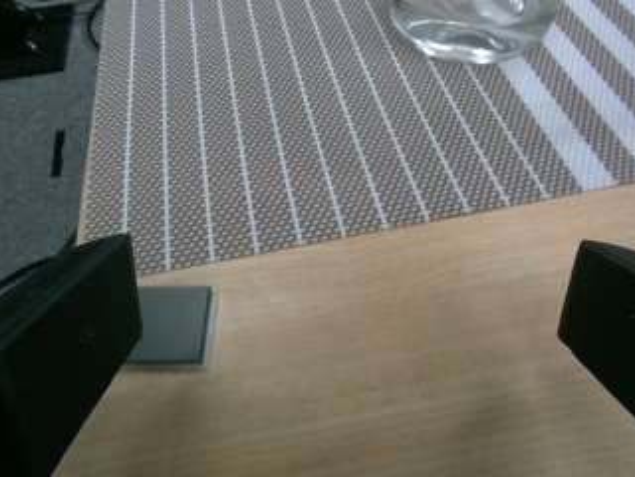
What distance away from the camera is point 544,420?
0.330ft

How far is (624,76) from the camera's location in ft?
0.533

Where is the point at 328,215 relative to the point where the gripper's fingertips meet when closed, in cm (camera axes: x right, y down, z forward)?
(-0.4, -1.5, 1.8)

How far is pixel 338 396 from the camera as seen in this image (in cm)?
10.4

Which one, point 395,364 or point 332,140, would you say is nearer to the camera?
point 395,364

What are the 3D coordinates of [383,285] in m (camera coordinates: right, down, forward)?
(0.018, 0.013, 0.119)

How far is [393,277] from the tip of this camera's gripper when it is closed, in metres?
0.016

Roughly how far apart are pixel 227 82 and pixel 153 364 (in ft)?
0.356

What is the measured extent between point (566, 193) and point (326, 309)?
0.275 ft

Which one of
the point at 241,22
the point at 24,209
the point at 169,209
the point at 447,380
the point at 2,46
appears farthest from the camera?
the point at 2,46

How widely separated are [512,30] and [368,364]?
153mm

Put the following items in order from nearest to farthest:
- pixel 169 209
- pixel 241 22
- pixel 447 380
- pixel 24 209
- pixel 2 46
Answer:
1. pixel 447 380
2. pixel 169 209
3. pixel 241 22
4. pixel 24 209
5. pixel 2 46

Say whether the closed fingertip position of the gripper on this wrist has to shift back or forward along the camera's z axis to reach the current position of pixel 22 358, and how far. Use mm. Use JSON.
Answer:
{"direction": "back", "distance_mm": 60}

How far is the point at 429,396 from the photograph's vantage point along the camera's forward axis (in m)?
0.104

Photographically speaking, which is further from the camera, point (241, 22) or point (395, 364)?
point (241, 22)

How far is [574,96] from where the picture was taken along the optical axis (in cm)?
15.8

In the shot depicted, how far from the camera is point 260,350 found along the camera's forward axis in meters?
0.110

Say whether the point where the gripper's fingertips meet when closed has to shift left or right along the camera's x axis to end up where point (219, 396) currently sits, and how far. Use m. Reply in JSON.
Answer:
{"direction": "left", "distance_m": 0.031}

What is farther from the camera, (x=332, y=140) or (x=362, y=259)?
(x=332, y=140)

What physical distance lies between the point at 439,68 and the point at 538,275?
0.090 meters

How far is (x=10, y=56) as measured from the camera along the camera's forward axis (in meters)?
1.179

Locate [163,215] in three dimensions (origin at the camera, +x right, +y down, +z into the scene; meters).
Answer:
(-0.048, -0.007, 0.133)

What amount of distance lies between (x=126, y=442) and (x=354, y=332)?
2.38 inches

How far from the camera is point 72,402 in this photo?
0.064 meters

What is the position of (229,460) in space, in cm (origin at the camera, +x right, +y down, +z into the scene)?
(-2.0, 5.0, 9.7)

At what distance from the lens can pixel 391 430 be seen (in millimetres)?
100

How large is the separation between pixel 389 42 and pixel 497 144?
0.065 meters
